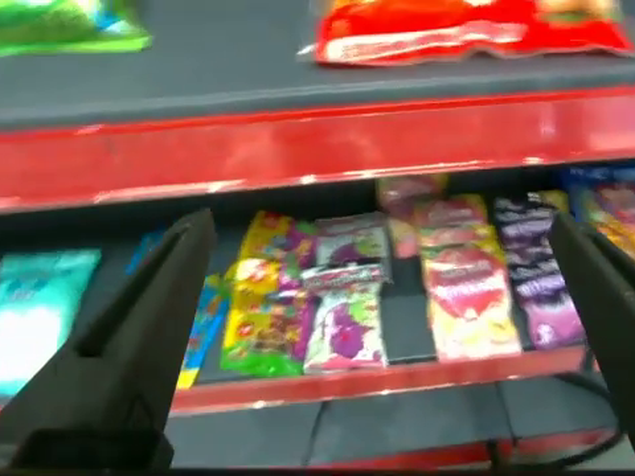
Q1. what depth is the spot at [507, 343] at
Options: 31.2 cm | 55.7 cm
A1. 55.7 cm

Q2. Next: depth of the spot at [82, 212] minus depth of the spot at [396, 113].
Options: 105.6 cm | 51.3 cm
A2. 51.3 cm

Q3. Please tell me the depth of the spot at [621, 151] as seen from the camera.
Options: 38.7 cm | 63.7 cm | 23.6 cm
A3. 23.6 cm

